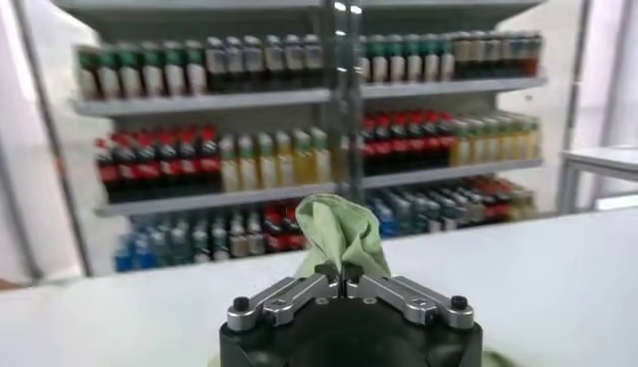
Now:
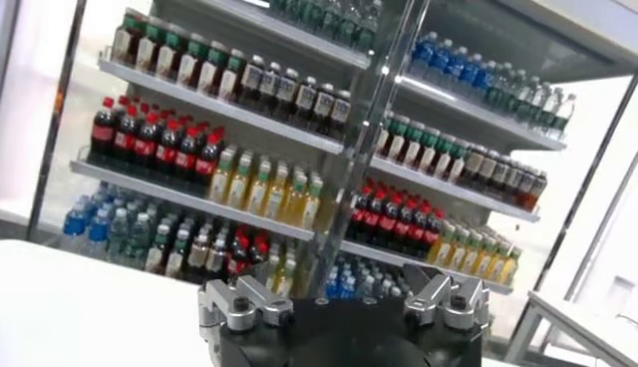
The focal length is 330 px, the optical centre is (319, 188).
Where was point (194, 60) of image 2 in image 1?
[157, 69]
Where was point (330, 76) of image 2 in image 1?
[289, 26]
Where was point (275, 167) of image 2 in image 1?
[275, 137]
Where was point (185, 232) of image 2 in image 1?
[220, 230]
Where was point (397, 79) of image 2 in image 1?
[354, 2]
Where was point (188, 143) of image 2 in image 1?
[187, 149]
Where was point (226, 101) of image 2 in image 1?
[204, 95]
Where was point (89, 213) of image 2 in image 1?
[130, 249]
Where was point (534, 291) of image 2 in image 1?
[566, 150]
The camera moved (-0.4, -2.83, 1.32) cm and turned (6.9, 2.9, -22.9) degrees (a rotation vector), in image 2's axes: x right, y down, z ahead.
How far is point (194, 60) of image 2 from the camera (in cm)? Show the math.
Same point in image 1: (157, 69)
Lens distortion: small
Without the rotation = (157, 69) rotated by (-6.9, -2.9, 22.9) degrees = (195, 54)
Shift in y = 54 - 60 = -6 px, too small to triangulate
Depth by eye ≈ 114.6 cm
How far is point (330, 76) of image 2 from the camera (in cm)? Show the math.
Same point in image 1: (289, 26)
Lens distortion: small
Without the rotation = (289, 26) rotated by (-6.9, -2.9, 22.9) degrees = (329, 70)
Shift in y = 70 - 76 = -6 px, too small to triangulate
Depth by eye ≈ 138.4 cm
